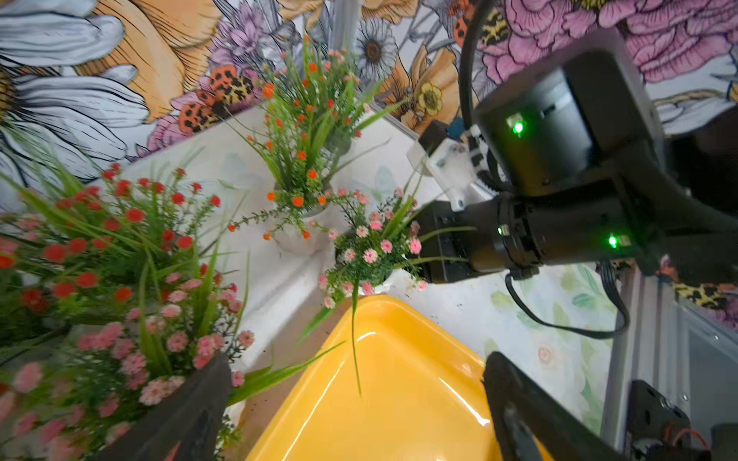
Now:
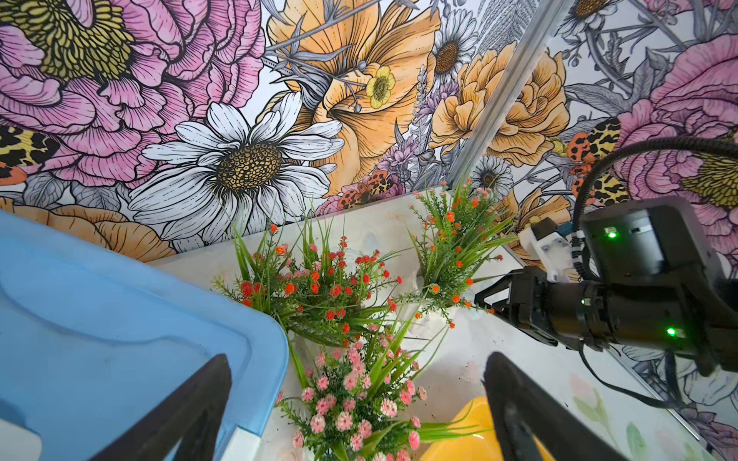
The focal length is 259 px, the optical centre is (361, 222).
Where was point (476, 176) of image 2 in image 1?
[360, 51]
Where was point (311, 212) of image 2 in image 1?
[140, 148]
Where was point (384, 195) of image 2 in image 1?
[249, 102]
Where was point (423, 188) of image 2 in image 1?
hidden
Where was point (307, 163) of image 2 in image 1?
[70, 70]
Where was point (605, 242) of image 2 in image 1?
moved
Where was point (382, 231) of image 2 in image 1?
[249, 148]
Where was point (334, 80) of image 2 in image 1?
out of view
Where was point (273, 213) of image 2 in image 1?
[68, 163]
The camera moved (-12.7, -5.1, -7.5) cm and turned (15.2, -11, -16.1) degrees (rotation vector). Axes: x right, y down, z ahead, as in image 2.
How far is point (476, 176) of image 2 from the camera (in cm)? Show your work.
Same point in image 1: (360, 51)
Lens distortion: small, but non-square pixels can throw off triangulation
Estimated depth ≈ 74.1 cm
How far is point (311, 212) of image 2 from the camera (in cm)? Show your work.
Same point in image 1: (140, 148)
Lens distortion: small
Corrected for the turn = (140, 148) rotated by (-15.2, 11, 16.1) degrees = (238, 181)
Shift in x = 238 − 311 = -73 px
Pixels from centre = 238 − 361 = -123 px
Depth = (focal length × move right − pixels from centre × move ahead) ÷ shift = (259 × (-12.7) − (-123) × (-7.5)) ÷ (-73) = (-3289.3 − 922.5) ÷ (-73) = -4211.8 ÷ (-73) = 57.7 cm
